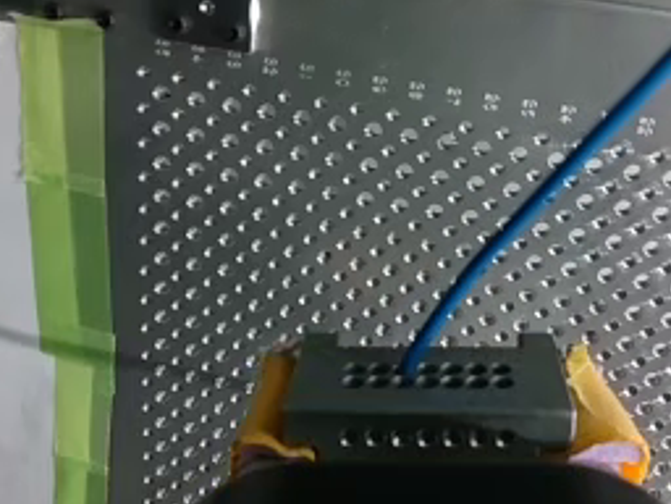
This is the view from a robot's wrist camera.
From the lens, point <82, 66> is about 45.7 cm away.
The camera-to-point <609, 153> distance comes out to 40.2 cm.
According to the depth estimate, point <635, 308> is 43.1 cm from the camera.
